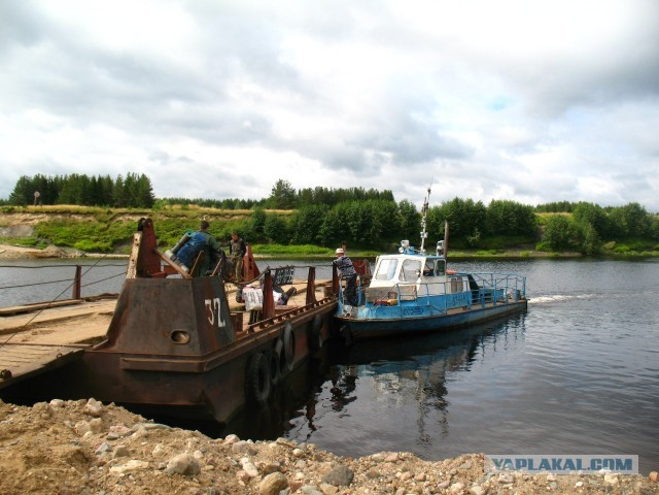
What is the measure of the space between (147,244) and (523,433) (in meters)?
7.05

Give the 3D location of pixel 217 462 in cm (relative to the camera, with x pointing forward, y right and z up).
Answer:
(545, -119, -228)

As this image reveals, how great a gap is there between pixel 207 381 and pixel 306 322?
623 cm

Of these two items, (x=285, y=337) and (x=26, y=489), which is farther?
(x=285, y=337)

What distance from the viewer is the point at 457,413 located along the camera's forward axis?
1005 centimetres

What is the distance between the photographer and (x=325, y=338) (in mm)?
16047

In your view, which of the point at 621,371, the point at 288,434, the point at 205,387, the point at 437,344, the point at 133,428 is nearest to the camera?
the point at 133,428

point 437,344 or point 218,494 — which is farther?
point 437,344

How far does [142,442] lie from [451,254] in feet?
246

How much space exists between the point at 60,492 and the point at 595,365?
13.6m

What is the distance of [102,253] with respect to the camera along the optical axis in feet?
237

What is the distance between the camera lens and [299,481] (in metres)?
5.39

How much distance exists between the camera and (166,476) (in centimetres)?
466

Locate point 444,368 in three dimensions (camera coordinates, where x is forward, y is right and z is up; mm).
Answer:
(13875, 3104, -3271)

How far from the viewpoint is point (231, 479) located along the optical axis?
5188mm

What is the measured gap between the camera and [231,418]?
8.45 m

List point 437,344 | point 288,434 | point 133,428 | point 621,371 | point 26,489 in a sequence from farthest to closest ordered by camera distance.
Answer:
point 437,344 > point 621,371 > point 288,434 > point 133,428 > point 26,489

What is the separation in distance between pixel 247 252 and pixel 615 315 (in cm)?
1877

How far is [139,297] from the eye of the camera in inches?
297

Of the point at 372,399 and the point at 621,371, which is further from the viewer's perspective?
the point at 621,371

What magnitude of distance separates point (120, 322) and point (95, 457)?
286cm

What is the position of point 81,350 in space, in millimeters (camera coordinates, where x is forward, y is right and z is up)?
(7457, -3598, -1489)

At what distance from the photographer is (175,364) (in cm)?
730
